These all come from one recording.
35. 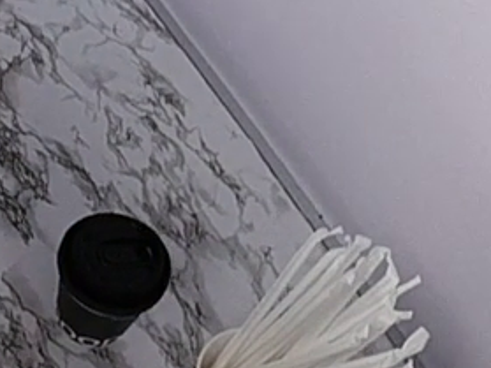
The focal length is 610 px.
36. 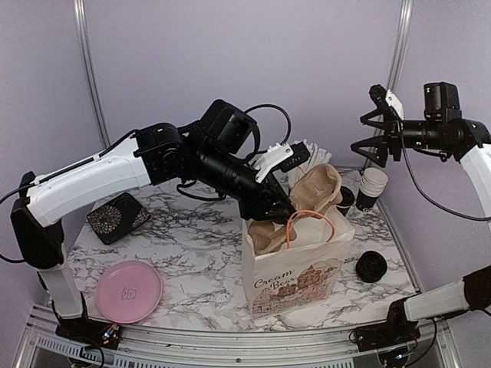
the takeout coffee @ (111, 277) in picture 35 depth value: 44 cm
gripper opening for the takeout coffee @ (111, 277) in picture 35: 8 cm
